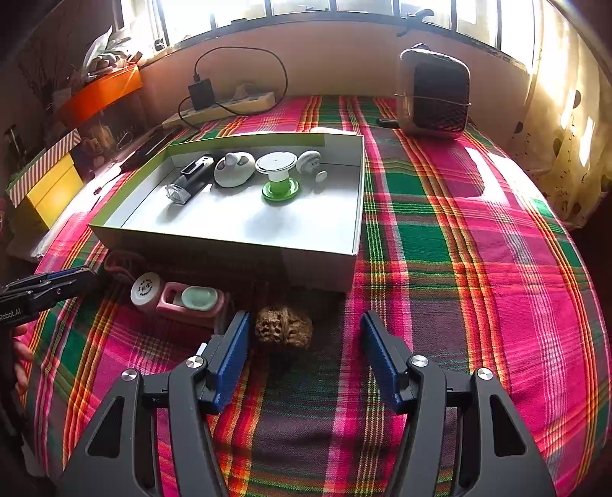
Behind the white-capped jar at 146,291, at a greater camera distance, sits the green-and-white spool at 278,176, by 54 millimeters.
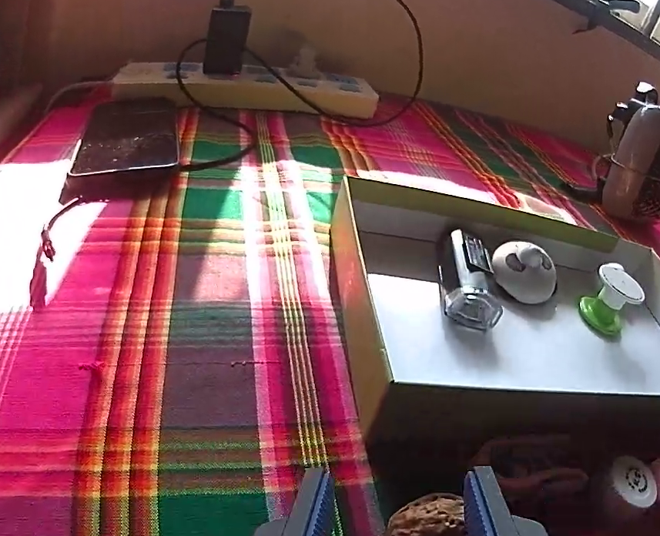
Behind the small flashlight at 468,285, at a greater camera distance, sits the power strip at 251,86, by 193 millimeters.
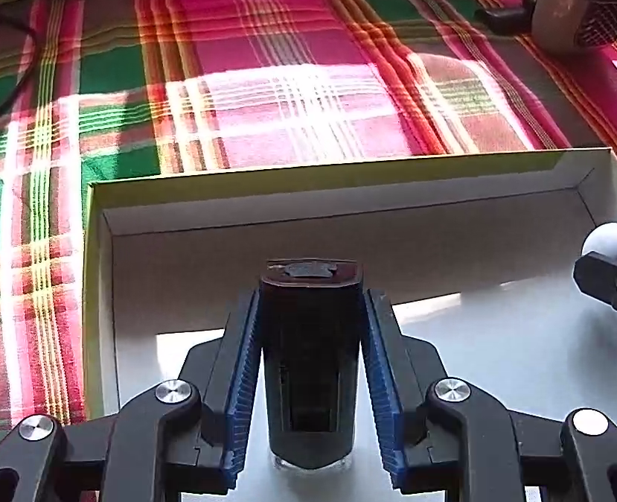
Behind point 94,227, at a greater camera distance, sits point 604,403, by 28 millimeters.
